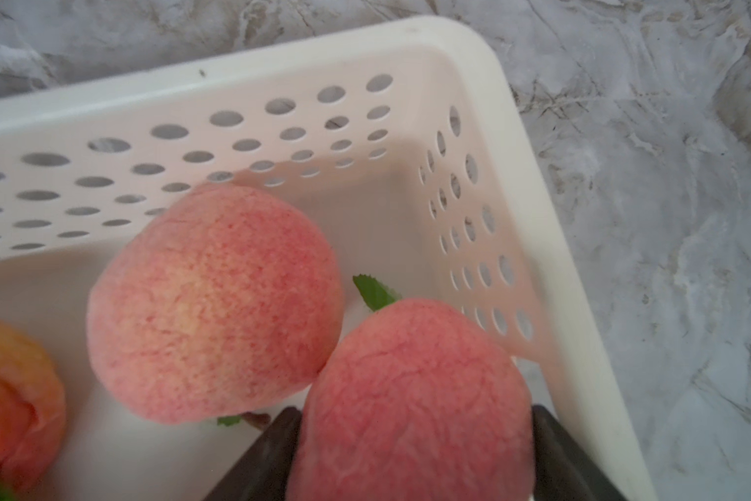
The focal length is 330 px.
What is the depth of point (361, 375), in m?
0.08
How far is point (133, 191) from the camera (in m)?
0.11
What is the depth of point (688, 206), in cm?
19.1
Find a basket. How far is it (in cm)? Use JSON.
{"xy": [307, 58], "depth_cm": 8.8}
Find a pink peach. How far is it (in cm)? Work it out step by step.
Location: (409, 376)
Edge pixels: (303, 415), (531, 415)
Size in pixels = 531 - 303 = 228 px
Actual size ≈ 5.5 cm
Distance = focal length · actual size / size in pixels = 330 · 5.5 / 228 = 8.0 cm
